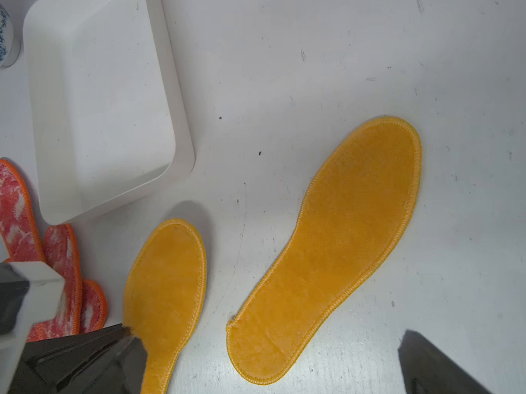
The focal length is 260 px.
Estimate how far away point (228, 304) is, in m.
0.242
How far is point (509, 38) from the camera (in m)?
0.189
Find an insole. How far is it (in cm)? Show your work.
Pixel: (362, 193)
Edges: (254, 382), (407, 122)
Size in pixels = sqrt((407 - 254)^2 + (382 - 122)^2) = 302 px
Physical size ≈ 23.8 cm
Distance from the camera = focal length * physical size / size in pixels = 260 * 23.8 / 302 = 20.5 cm
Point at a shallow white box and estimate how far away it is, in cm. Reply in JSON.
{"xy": [113, 143], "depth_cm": 30.7}
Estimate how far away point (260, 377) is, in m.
0.224
